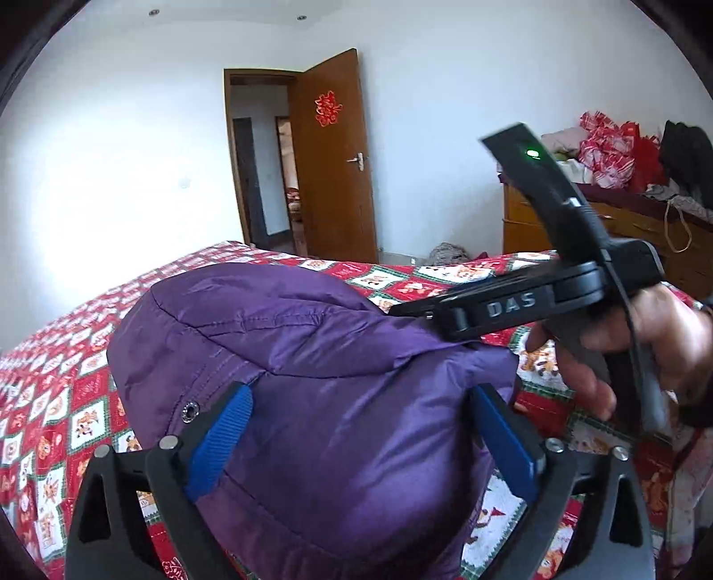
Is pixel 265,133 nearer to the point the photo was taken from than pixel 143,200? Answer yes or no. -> no
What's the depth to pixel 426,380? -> 0.10m
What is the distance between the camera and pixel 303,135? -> 2.28m
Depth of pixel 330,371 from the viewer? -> 0.11m
